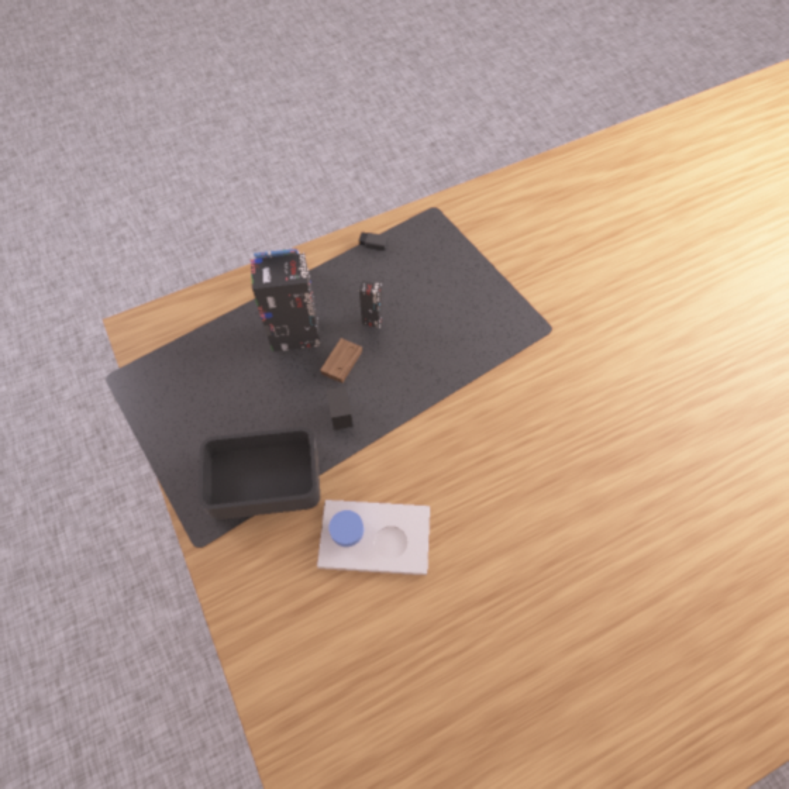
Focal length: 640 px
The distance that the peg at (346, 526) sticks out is 17 mm.
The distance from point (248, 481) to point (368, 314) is 303 mm.
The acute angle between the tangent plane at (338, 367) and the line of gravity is 86 deg.
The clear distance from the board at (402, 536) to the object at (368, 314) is 284 mm.
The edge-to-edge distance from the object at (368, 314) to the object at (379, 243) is 130 mm.
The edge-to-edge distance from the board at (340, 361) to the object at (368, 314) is 43 mm.
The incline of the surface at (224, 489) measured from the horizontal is 0 deg.
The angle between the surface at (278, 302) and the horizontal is 90 deg.
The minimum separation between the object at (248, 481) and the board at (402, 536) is 8 mm.
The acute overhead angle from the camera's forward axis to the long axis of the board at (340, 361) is 27 deg.
